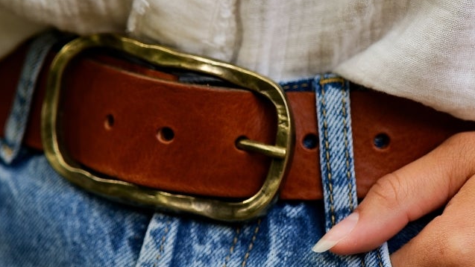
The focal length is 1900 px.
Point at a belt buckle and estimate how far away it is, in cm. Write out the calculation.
Position in the image: (155, 193)
Endpoints: (46, 92), (285, 168)
Size in the image = √((285 - 46)² + (168 - 92)²) = 251 px
Physical size ≈ 8.3 cm
Distance = focal length · physical size / size in the image = 1900 · 8.3 / 251 = 62.8 cm
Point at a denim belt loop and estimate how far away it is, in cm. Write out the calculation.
Position in the image: (335, 147)
Endpoints: (332, 76), (340, 218)
Size in the image = √((340 - 332)² + (218 - 76)²) = 142 px
Physical size ≈ 4.7 cm
Distance = focal length · physical size / size in the image = 1900 · 4.7 / 142 = 62.9 cm
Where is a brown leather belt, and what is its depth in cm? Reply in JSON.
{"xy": [186, 124], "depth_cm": 62.5}
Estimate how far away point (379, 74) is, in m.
0.61
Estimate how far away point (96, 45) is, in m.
0.65
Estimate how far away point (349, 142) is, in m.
0.62
